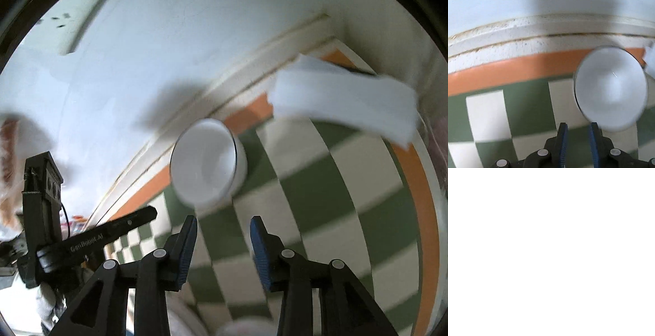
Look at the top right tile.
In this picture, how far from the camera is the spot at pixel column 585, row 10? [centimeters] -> Somewhere near 19.1 cm.
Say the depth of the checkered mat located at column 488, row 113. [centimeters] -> Roughly 21.3 cm from the viewpoint.
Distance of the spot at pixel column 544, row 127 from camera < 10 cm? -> no
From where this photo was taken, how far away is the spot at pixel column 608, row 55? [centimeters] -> 17.1 cm from the camera.
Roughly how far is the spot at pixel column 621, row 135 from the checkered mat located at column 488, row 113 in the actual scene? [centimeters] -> Roughly 24.6 cm.
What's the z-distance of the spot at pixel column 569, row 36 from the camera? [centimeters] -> It's roughly 23.5 cm from the lens.
